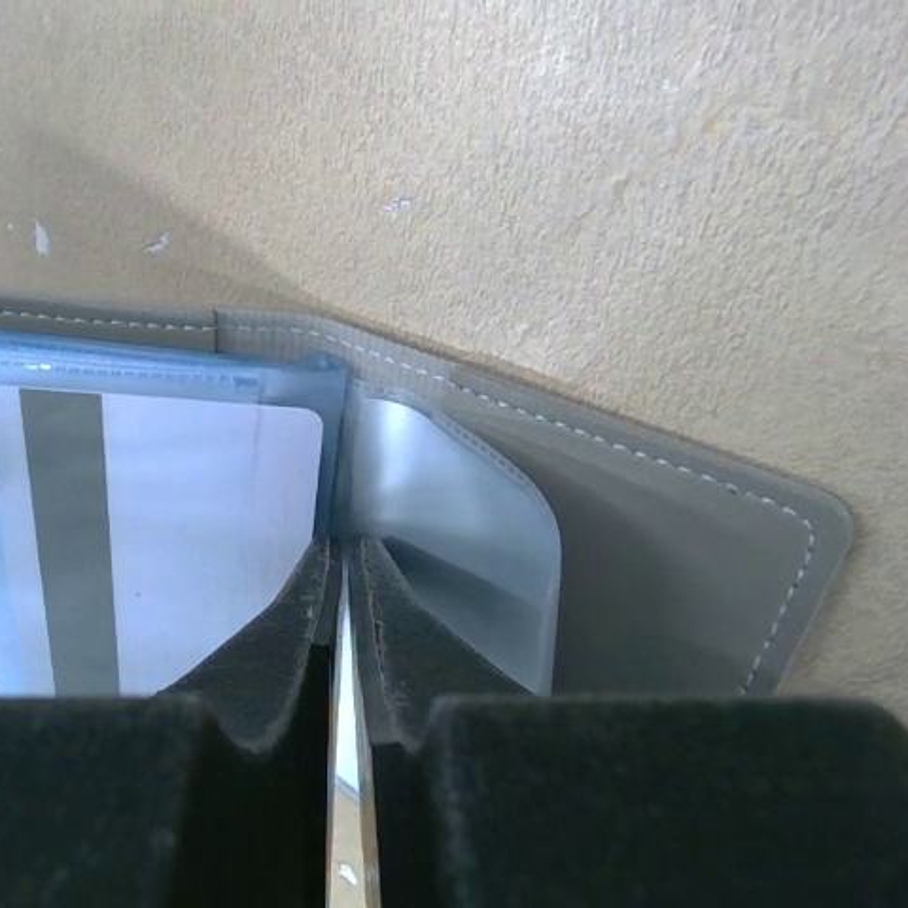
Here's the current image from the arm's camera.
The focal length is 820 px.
Q: Right or left: which way to slide the gripper toward the grey cover located at x=702, y=540?
A: right
